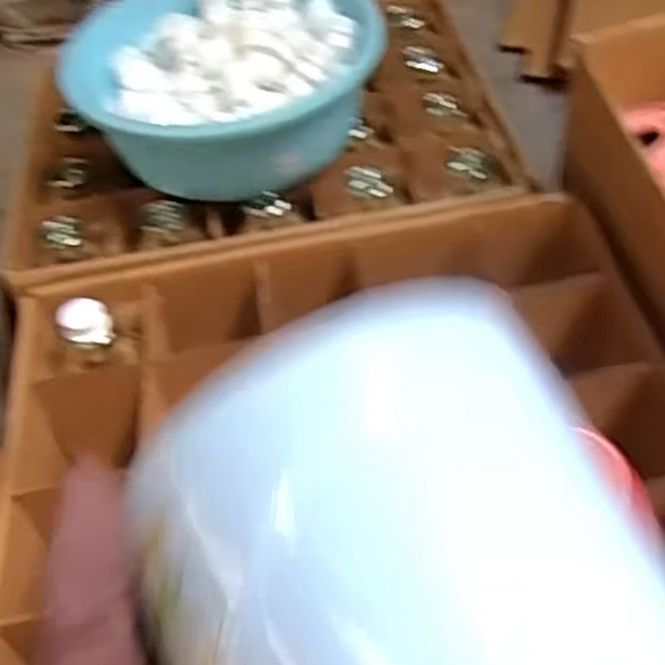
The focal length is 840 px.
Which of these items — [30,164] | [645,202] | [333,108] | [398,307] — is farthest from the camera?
[30,164]

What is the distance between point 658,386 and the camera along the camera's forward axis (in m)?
0.736

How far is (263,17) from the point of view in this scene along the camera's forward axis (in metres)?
1.037

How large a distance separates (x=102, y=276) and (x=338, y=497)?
791 millimetres

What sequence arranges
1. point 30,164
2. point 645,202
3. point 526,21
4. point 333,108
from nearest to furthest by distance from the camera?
point 645,202 → point 333,108 → point 30,164 → point 526,21

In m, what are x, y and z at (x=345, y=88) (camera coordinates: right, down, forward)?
(0.015, -0.282, 0.974)

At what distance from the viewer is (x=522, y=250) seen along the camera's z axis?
36.63 inches

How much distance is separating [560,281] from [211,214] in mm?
407

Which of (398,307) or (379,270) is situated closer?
(398,307)

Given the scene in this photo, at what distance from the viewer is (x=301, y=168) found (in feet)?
3.196

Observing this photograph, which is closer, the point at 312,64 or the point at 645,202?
the point at 645,202

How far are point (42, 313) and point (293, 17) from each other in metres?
0.471

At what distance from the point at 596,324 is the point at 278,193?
0.388m

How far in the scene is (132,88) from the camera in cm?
101.0

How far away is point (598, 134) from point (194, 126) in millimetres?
440

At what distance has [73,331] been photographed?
0.852m

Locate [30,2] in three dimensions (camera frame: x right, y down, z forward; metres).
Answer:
(-0.623, -0.680, 1.740)

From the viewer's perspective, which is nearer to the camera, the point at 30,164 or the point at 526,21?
the point at 30,164

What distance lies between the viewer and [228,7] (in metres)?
1.064

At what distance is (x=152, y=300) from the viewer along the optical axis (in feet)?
3.013

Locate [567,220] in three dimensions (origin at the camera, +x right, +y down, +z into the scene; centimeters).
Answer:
(25.6, -12.2, 91.5)

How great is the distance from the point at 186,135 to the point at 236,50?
0.511ft

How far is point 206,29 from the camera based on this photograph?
105.2cm
